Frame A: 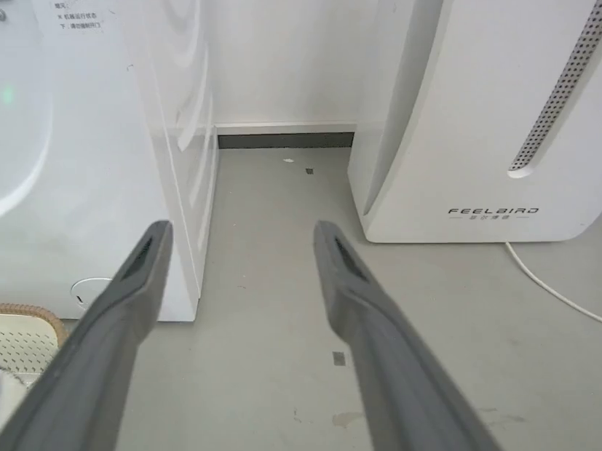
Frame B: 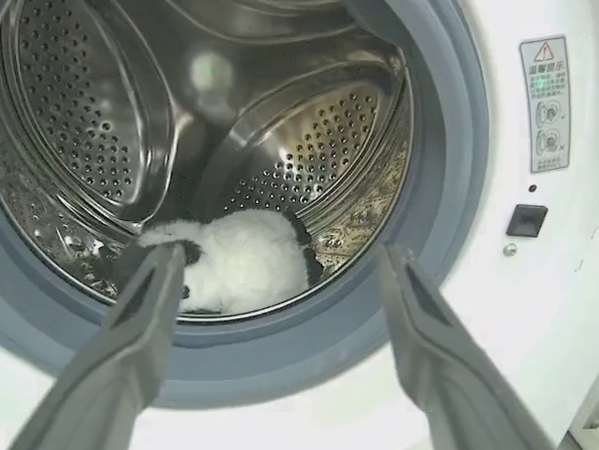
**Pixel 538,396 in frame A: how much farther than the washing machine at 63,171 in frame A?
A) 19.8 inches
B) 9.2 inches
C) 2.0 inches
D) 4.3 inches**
B

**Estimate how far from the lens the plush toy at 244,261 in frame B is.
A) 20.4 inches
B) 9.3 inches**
A

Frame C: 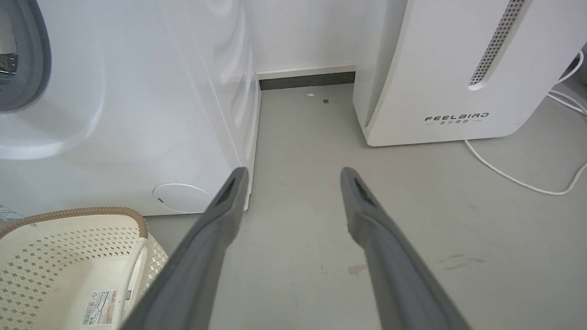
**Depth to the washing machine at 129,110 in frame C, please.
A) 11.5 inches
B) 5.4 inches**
A

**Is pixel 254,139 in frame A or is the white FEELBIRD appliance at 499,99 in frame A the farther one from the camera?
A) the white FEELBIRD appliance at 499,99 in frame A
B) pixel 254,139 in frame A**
B

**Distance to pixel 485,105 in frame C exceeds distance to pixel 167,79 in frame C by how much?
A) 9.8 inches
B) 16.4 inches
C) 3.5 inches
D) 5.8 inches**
A

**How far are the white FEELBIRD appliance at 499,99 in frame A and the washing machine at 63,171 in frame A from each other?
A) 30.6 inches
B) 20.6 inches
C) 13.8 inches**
B

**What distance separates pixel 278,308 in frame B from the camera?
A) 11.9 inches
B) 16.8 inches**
B

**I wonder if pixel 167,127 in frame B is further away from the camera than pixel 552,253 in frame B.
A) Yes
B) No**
A

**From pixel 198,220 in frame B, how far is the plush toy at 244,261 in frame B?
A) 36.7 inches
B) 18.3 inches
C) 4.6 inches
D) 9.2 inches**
D

